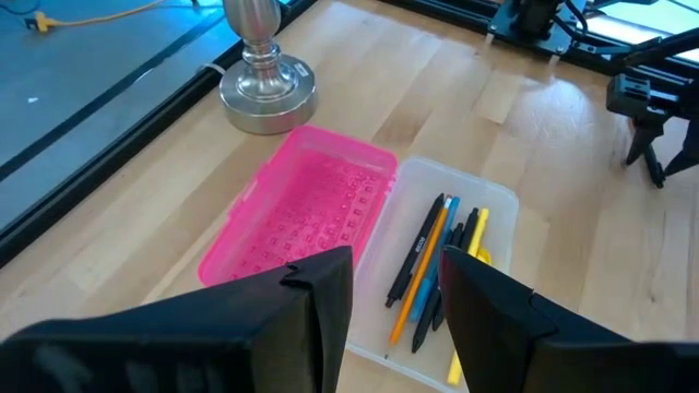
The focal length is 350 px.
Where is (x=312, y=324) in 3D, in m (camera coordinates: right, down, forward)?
(-0.008, 0.024, 0.067)

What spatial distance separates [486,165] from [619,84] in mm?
173

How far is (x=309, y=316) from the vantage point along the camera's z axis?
0.07 meters

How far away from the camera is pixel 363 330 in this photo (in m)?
0.33

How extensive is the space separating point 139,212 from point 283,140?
18.7cm

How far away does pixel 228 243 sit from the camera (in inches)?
14.27

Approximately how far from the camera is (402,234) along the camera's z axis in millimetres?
390

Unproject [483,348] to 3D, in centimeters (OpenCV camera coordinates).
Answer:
(2.8, 3.2, 7.5)

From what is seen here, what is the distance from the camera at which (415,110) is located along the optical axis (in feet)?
1.64

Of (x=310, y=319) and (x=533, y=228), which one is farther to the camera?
(x=533, y=228)

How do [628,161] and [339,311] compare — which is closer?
[339,311]

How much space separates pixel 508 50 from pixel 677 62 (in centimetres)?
25.5

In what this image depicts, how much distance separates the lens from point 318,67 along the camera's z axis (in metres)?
0.55

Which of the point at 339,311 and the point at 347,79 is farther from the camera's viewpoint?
the point at 347,79

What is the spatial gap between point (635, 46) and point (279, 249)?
0.60m

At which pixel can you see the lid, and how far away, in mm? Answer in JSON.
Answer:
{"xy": [300, 213], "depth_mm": 397}

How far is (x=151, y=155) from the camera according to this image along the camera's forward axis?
1.432 feet

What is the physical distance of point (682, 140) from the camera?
49.0 cm
